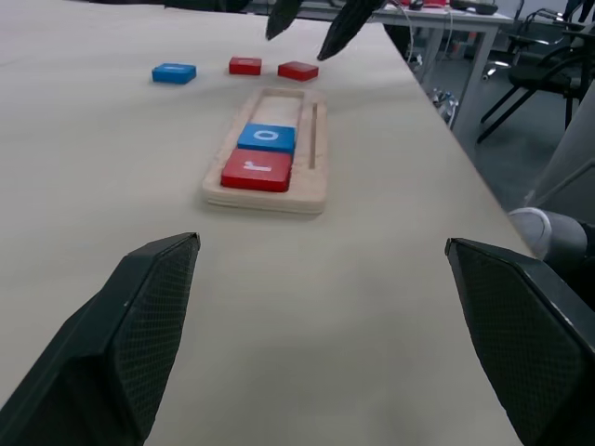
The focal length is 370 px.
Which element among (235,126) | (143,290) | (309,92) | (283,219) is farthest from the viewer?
(309,92)

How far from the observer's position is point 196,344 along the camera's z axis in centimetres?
9.3

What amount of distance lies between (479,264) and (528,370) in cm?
2.6

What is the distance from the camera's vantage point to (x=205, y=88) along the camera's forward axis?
0.960 ft

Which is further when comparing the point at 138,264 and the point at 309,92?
the point at 309,92

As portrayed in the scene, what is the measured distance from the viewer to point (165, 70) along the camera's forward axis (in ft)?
0.969

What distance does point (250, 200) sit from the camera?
16.0cm

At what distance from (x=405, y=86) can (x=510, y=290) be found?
30.3 centimetres

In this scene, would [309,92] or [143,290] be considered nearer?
[143,290]

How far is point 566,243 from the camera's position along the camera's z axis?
0.379 metres

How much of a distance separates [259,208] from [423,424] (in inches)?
4.10

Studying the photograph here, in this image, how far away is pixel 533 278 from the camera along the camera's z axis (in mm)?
69

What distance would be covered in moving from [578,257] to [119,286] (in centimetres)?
45.8

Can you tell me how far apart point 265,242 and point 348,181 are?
0.065 metres

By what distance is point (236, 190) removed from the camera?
0.162 m

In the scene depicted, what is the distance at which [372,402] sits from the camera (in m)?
0.093

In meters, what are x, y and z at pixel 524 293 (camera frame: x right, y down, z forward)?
(0.043, 0.013, 0.069)

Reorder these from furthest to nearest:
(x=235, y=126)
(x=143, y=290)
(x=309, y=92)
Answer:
1. (x=309, y=92)
2. (x=235, y=126)
3. (x=143, y=290)

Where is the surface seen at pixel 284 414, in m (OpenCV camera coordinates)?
(-0.003, 0.045, 0.086)

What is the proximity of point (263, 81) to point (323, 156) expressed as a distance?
159 mm

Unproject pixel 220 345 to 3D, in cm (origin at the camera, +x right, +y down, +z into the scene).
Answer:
(-2.0, 3.1, 9.5)

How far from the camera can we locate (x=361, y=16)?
301 mm

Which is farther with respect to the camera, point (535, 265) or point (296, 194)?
point (296, 194)
